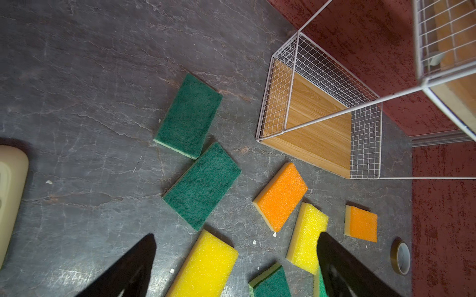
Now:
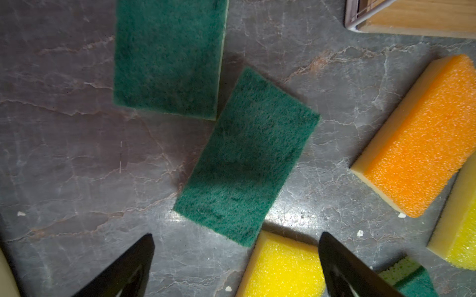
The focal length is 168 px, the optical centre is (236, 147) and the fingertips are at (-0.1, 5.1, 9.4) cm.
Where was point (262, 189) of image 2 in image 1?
[211, 198]
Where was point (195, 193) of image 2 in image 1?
[178, 191]
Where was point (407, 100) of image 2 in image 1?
[276, 175]
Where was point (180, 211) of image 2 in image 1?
[167, 200]
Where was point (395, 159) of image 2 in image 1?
[269, 198]
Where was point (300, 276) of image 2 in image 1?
[220, 257]
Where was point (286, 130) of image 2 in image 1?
[227, 172]
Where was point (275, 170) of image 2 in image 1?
[218, 190]
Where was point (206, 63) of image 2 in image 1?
[200, 135]
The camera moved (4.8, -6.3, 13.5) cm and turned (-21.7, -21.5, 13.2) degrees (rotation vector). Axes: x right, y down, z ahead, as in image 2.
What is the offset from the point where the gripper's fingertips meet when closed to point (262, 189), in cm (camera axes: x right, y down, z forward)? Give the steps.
In image 1: (211, 198)
Lens distortion: small
With the camera's turn undone = (211, 198) rotated by (21.7, 21.5, -13.2) degrees = (280, 130)
Parallax in y = 130 - 189 = -59 px
Pixels from centre = 130 - 147 = -17 px
Depth = (focal length · move down - pixels from centre · move ahead) / parallax = (168 · (-6.3) - (-17) · 13.5) / (-59) = (-1058.4 - (-229.5)) / (-59) = -828.9 / (-59) = 14.0 cm
Right of the camera ≈ 2.2 cm
Down from the camera ≈ 3.3 cm
Offset = (right, down, depth) - fingertips = (2.2, 3.3, 14.0) - (-0.1, 5.1, 9.4) = (2.3, -1.8, 4.6) cm
Between the fingers? no
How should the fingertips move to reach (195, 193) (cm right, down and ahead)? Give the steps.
In image 1: (178, 191)
Lens distortion: small
With the camera's turn undone = (178, 191) rotated by (21.7, 21.5, -13.2) degrees = (248, 130)
Parallax in y = 130 - 193 = -63 px
Pixels from centre = 130 - 147 = -17 px
Depth = (focal length · move down - pixels from centre · move ahead) / parallax = (168 · (-6.3) - (-17) · 13.5) / (-63) = (-1058.4 - (-229.5)) / (-63) = -828.9 / (-63) = 13.2 cm
Right of the camera ≈ -3.2 cm
Down from the camera ≈ 3.4 cm
Offset = (right, down, depth) - fingertips = (-3.2, 3.4, 13.2) - (-0.1, 5.1, 9.4) = (-3.1, -1.7, 3.8) cm
Between the fingers? no
